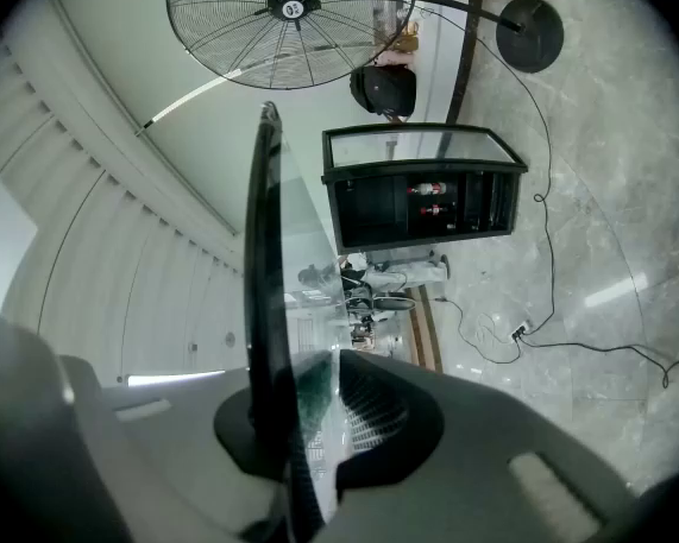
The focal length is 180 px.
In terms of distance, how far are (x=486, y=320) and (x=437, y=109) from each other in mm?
1632

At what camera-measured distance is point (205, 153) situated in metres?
1.179

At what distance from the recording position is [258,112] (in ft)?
3.271

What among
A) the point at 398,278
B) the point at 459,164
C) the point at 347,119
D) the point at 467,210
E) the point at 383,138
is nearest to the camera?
the point at 459,164

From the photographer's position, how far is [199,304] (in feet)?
6.014

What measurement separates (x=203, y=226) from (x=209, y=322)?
1.218 metres

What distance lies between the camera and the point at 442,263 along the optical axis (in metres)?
1.769

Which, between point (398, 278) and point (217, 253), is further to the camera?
point (217, 253)

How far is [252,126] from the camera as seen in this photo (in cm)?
108.9

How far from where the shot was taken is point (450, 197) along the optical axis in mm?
905

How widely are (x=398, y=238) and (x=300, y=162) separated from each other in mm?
1247

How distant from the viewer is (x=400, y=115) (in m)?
1.006

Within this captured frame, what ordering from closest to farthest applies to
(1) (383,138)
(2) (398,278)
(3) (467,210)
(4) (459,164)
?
(4) (459,164) < (1) (383,138) < (3) (467,210) < (2) (398,278)

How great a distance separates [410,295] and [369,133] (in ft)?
7.322

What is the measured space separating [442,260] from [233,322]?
2.962 meters

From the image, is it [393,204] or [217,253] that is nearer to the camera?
[393,204]

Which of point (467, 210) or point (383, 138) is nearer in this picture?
point (383, 138)

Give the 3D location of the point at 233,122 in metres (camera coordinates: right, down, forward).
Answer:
(-0.829, -1.168, 1.018)

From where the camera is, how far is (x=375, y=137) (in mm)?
780

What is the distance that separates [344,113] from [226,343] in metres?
2.589

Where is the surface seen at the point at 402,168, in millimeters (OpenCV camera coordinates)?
(254, -409, 631)

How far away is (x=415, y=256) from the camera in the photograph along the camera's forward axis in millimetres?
1955

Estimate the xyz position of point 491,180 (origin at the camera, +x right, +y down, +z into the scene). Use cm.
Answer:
(87.0, -50.7, 77.1)
